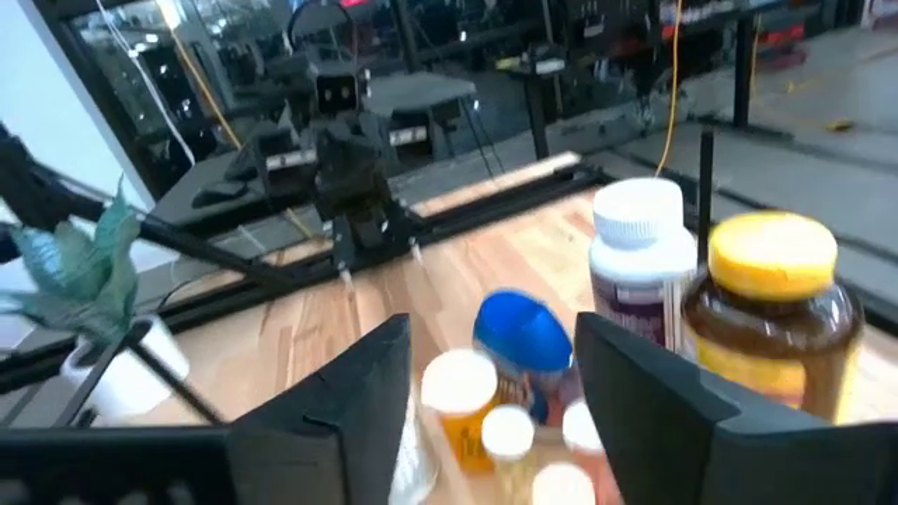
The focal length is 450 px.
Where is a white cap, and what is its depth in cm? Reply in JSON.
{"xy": [507, 432], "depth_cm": 23.0}
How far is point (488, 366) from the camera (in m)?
0.27
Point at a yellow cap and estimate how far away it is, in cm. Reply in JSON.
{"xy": [772, 247], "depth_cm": 18.8}
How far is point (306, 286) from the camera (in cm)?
64.6
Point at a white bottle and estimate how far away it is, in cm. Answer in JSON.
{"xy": [643, 257], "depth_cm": 26.0}
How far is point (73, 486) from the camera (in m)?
0.04
